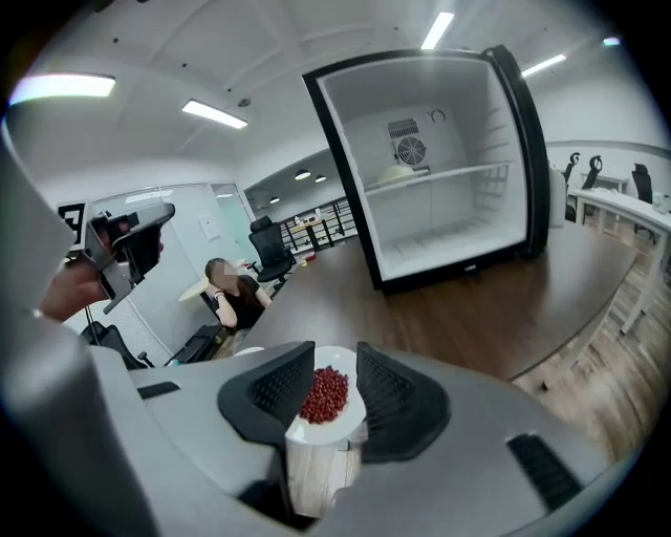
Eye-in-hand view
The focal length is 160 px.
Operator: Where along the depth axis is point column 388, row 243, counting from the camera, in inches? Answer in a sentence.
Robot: From where the picture was taken, point column 388, row 243 is about 18.7 inches away.
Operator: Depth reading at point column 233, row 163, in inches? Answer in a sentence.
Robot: The estimated depth of point column 233, row 163 from the camera is 127.6 inches.
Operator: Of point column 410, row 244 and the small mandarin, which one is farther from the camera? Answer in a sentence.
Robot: I don't see a small mandarin.
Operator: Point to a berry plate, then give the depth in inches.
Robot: column 324, row 399, 7.0 inches
